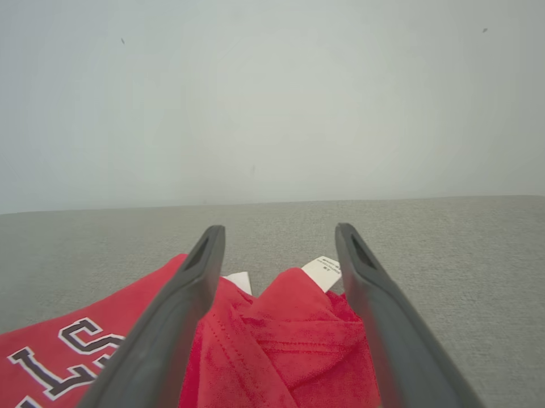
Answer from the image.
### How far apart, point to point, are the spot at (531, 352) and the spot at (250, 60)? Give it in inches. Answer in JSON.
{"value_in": 20.0}

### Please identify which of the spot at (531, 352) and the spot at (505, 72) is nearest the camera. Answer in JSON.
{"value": "spot at (531, 352)"}

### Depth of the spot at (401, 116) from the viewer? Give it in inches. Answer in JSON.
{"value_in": 18.4}

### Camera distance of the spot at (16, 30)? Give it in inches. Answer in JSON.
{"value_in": 21.0}

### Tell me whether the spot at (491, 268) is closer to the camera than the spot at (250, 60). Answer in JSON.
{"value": true}

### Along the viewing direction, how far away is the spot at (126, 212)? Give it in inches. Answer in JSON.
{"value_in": 17.6}

